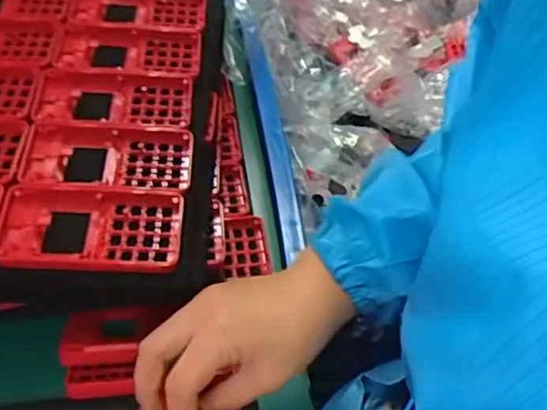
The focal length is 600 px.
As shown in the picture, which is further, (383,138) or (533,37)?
(383,138)

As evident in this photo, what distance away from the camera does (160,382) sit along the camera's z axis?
1.177ft

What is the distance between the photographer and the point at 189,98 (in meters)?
0.513

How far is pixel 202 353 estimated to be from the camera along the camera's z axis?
0.335 meters

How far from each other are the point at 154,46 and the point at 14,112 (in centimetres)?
13.6

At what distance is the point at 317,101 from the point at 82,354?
0.421m

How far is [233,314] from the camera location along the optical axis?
345mm

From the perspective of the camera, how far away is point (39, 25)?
21.48 inches

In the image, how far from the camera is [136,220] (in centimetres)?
43.1

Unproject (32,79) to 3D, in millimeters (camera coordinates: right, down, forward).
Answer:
(-201, -105, 504)

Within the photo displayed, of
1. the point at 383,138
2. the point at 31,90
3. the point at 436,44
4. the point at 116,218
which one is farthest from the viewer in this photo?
the point at 436,44

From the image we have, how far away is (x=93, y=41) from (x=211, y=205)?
0.181m

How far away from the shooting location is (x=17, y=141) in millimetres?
463

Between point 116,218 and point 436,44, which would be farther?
point 436,44

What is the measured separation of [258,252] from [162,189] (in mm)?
116

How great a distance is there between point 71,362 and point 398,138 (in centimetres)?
45.2

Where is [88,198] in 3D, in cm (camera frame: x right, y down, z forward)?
(-13.3, -0.5, 43.5)

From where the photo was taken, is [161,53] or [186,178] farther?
[161,53]

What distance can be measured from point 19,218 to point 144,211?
86mm

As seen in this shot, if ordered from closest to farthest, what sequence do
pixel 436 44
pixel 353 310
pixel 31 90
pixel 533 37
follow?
1. pixel 533 37
2. pixel 353 310
3. pixel 31 90
4. pixel 436 44

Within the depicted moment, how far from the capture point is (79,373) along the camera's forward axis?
467mm

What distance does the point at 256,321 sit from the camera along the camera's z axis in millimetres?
346

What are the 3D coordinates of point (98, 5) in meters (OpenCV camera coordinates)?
(-0.163, -0.186, 0.566)
